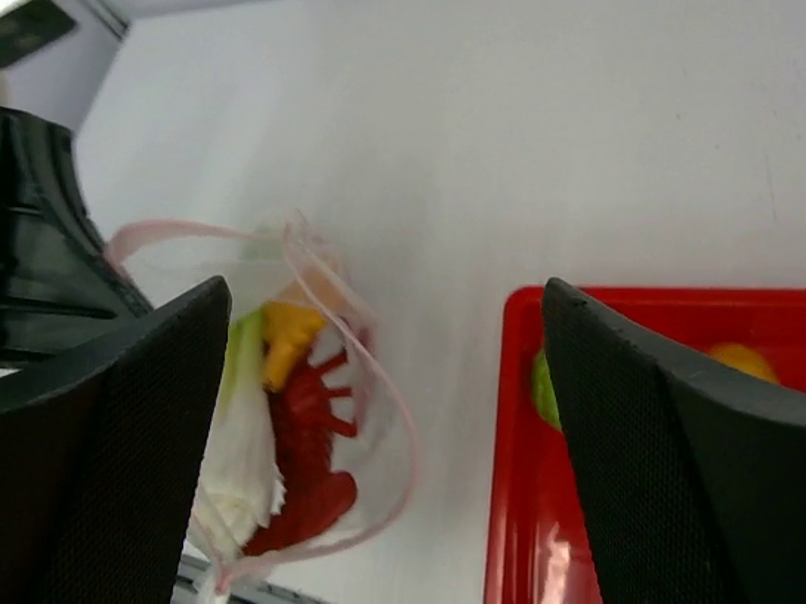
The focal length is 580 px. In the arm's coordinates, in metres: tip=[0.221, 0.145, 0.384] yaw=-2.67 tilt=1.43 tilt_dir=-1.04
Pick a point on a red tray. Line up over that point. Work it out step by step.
Red tray: pixel (704, 313)
Going straight down, the gripper lands at: (552, 500)
Gap right in the image ≈ 0.132 m
Gap up in the image ≈ 0.115 m
Image right, in the arm's axes = (cos(yaw), sin(yaw)) = (cos(-2.67), sin(-2.67)) = (-0.891, -0.454)
Image up, in the arm's axes = (-sin(yaw), cos(yaw)) = (0.454, -0.891)
Move = gap right × image right + gap up × image up = 0.132 × (-0.891, -0.454) + 0.115 × (0.454, -0.891) = (-0.065, -0.162) m
Goal = tip + move = (0.221, 0.145) + (-0.065, -0.162) = (0.156, -0.017) m
Length of the move = √((-0.065)² + (-0.162)²) = 0.175 m
Already lined up (within 0.02 m)? 0.175 ≥ 0.02, so no
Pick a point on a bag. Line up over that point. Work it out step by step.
Bag: pixel (394, 487)
Going straight down, the gripper lands at: (552, 500)
Gap right in the image ≈ -0.130 m
Gap up in the image ≈ 0.017 m
Image right, in the arm's axes = (cos(yaw), sin(yaw)) = (cos(-2.67), sin(-2.67)) = (-0.891, -0.454)
Image up, in the arm's axes = (-sin(yaw), cos(yaw)) = (0.454, -0.891)
Move = gap right × image right + gap up × image up = -0.130 × (-0.891, -0.454) + 0.017 × (0.454, -0.891) = (0.124, 0.044) m
Goal = tip + move = (0.221, 0.145) + (0.124, 0.044) = (0.345, 0.189) m
Length of the move = √(0.124² + 0.044²) = 0.132 m
Already lined up (within 0.02 m)? 0.132 ≥ 0.02, so no
